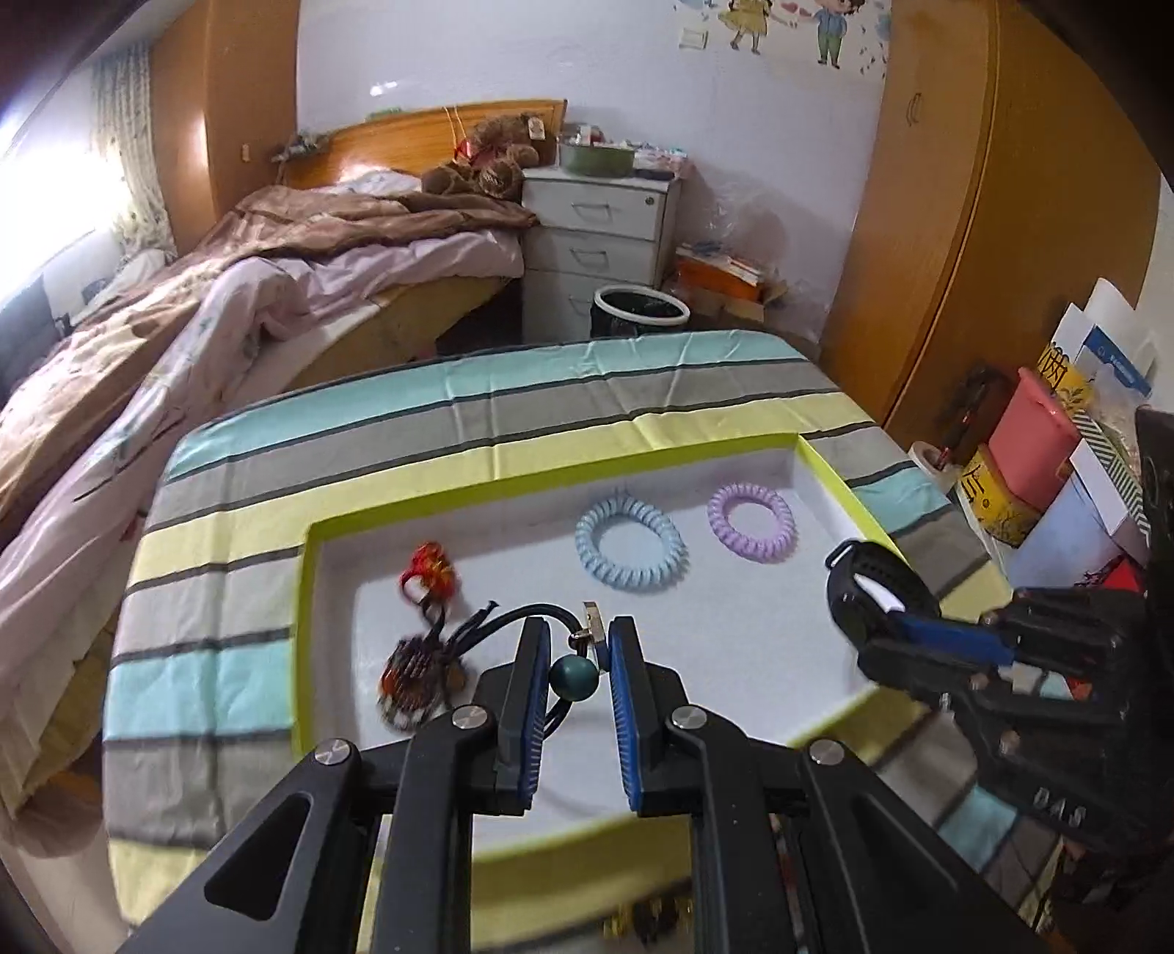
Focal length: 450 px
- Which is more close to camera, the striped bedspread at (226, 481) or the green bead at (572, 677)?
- Comparing the striped bedspread at (226, 481) with the green bead at (572, 677), the nearer to the camera is the green bead.
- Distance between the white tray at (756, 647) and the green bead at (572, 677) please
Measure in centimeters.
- Going straight from the white tray at (756, 647) to the green bead at (572, 677) covers 11.6 cm.
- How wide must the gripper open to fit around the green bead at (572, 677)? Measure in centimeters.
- The true width of the green bead at (572, 677) is 1.3 cm.
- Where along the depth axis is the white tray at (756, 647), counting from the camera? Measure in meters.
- The white tray at (756, 647) appears at a camera distance of 0.191 m.
